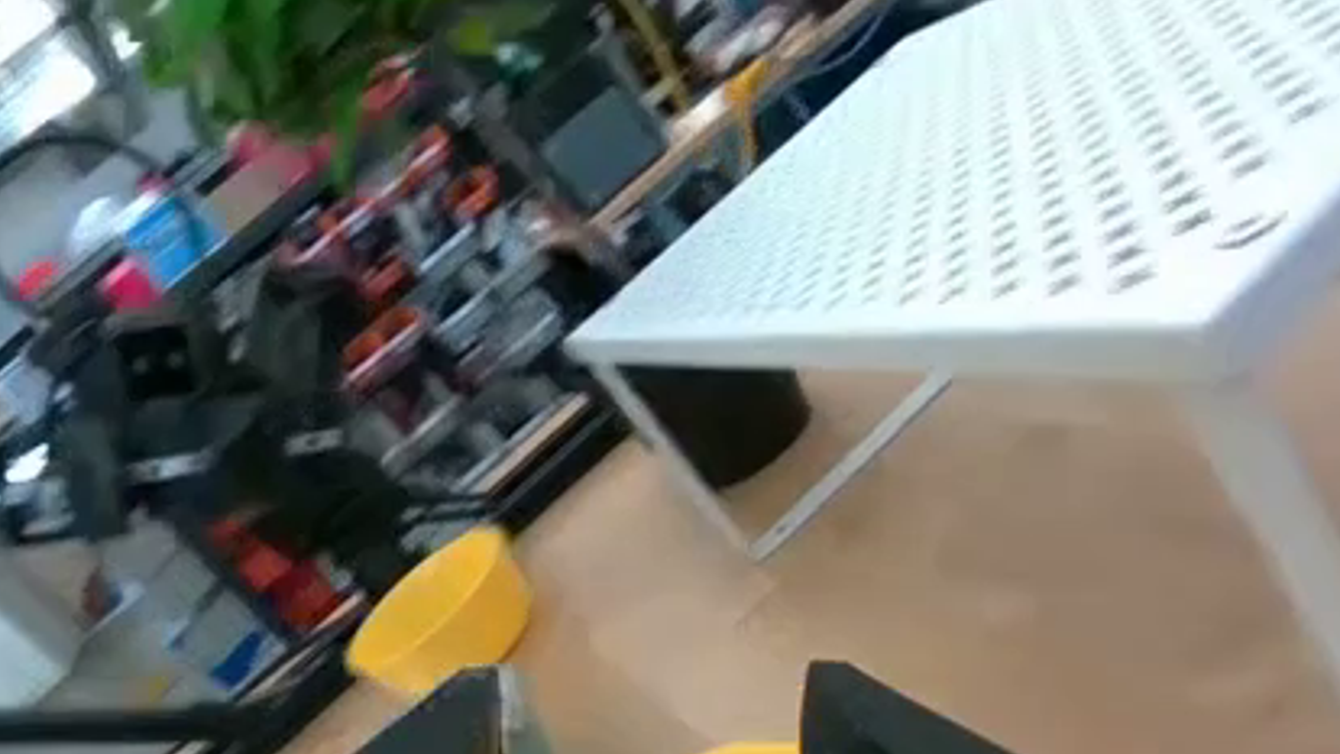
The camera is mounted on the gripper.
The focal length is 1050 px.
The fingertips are 6.8 in off the table.
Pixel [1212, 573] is 0.0 in above the table.
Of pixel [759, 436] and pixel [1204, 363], pixel [1204, 363] is higher.
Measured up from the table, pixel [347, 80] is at 11.0 in.
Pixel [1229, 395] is 4.8 in above the table.
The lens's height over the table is 9.0 in.
